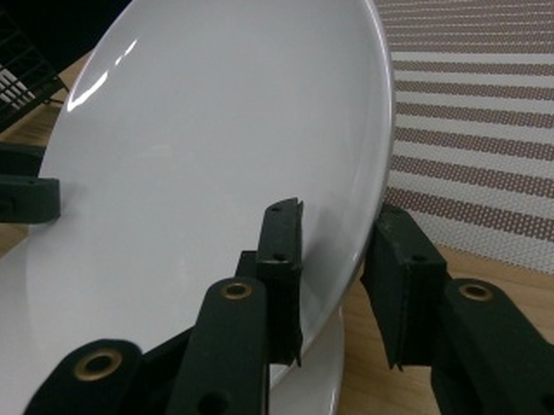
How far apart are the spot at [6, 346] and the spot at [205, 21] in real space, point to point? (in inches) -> ~7.1 inches.
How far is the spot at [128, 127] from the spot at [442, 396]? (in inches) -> ~7.3 inches.
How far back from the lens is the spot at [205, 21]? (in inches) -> ~6.7 inches.
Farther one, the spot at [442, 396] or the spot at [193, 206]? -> The spot at [193, 206].
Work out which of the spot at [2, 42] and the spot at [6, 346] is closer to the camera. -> The spot at [6, 346].
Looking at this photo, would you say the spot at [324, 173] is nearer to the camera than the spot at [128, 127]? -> Yes.
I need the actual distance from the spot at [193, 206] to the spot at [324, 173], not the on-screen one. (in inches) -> ~3.1 inches.
